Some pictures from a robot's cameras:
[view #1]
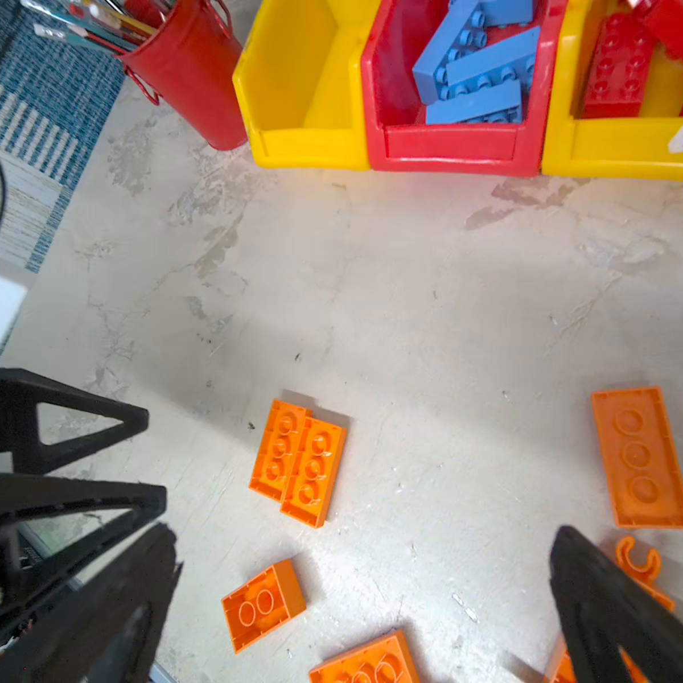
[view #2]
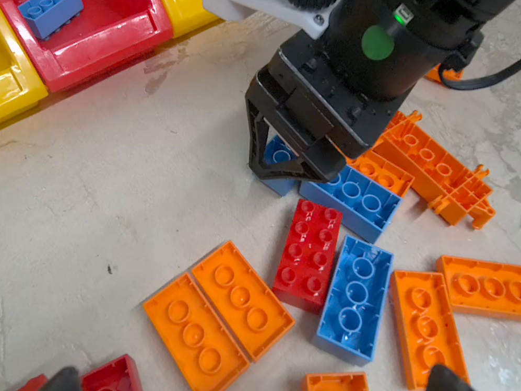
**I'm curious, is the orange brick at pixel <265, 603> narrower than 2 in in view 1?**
Yes

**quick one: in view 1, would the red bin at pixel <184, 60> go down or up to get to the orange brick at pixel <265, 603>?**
down

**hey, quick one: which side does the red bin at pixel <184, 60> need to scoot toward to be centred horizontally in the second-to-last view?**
right

